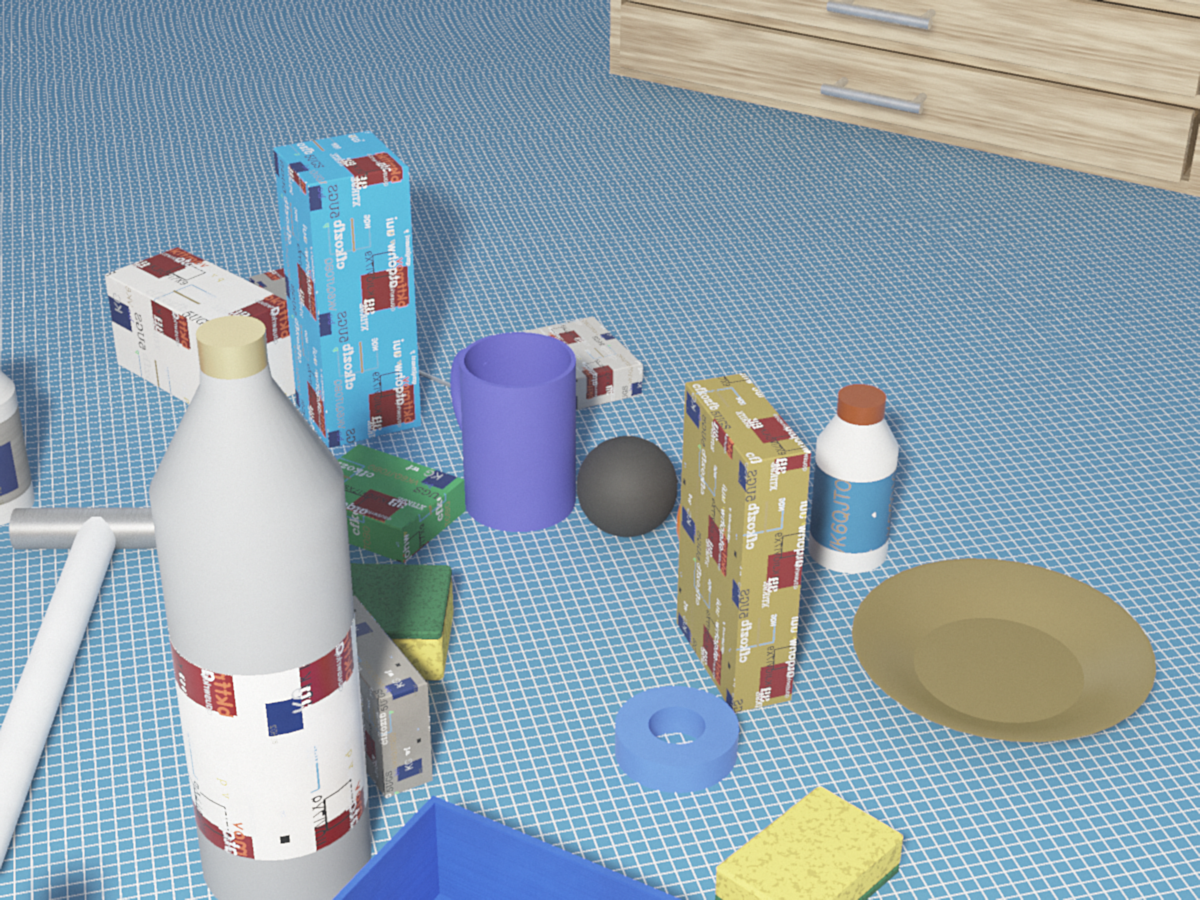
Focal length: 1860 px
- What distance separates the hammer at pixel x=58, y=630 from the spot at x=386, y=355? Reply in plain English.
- Between the hammer at pixel x=58, y=630 and the spot at x=386, y=355, the distance is 0.320 m.
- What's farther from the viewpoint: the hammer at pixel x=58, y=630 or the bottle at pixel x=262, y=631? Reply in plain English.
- Looking at the hammer at pixel x=58, y=630 and the bottle at pixel x=262, y=631, the one further back is the hammer.
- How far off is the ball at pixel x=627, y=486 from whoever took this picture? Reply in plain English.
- Seen from the camera, the ball at pixel x=627, y=486 lies at a depth of 1.189 m.
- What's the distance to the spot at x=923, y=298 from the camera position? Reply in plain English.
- From the look of it, the spot at x=923, y=298 is 1.531 m from the camera.
